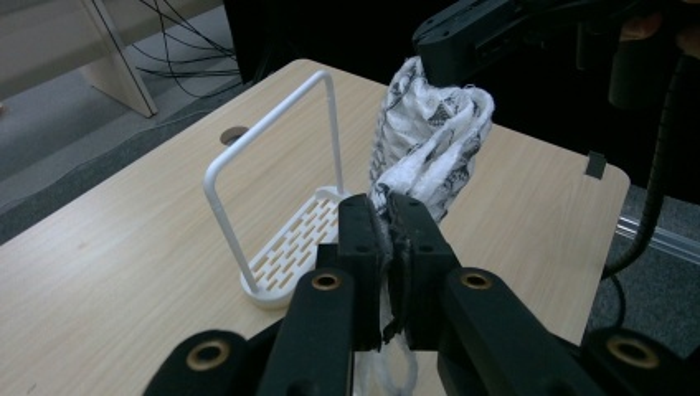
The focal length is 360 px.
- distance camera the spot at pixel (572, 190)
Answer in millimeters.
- 465 mm
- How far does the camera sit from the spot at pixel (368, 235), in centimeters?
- 8.5 cm
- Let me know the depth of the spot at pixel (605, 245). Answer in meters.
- 0.409 m
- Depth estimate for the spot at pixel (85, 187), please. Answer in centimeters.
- 134.1 cm
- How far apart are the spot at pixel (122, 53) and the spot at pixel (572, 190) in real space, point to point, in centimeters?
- 162.7 cm
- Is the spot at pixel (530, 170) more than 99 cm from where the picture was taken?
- no
